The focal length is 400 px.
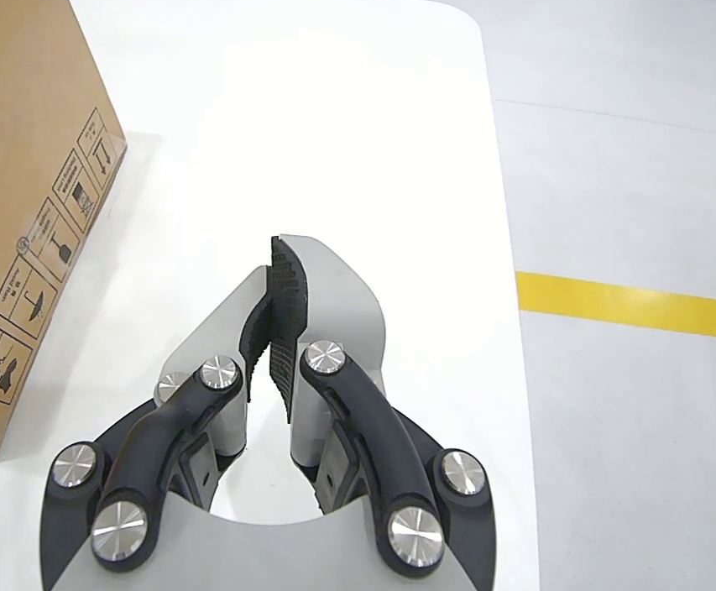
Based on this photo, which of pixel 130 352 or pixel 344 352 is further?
pixel 130 352

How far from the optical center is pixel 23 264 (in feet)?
0.622

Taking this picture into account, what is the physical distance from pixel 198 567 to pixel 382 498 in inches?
1.14

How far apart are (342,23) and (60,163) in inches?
12.23

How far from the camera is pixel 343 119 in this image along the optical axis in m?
0.329

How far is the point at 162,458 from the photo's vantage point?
0.067 m

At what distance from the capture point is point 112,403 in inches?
8.46

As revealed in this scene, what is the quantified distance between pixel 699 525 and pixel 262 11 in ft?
3.853

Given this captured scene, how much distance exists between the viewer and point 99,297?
238mm

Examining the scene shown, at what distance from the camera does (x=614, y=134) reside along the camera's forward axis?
132.4 cm

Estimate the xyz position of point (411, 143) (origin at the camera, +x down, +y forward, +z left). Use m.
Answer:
(-0.120, 0.326, -0.040)

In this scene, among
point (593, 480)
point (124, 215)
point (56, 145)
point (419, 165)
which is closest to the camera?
point (56, 145)

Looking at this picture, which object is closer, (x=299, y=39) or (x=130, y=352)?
(x=130, y=352)

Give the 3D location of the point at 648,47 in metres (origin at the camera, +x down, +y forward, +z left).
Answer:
(-0.911, 1.525, -1.083)

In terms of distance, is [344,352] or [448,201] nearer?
[344,352]

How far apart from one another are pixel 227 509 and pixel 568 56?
5.741 ft

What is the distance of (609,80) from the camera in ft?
4.654

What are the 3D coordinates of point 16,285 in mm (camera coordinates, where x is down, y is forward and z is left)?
(-3, 188, 184)

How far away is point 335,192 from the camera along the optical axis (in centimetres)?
29.5

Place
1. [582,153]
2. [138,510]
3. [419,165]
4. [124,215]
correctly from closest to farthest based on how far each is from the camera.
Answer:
1. [138,510]
2. [124,215]
3. [419,165]
4. [582,153]

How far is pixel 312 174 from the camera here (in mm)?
300

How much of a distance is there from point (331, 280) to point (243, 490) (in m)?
0.161

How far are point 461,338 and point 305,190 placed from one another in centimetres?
14.8
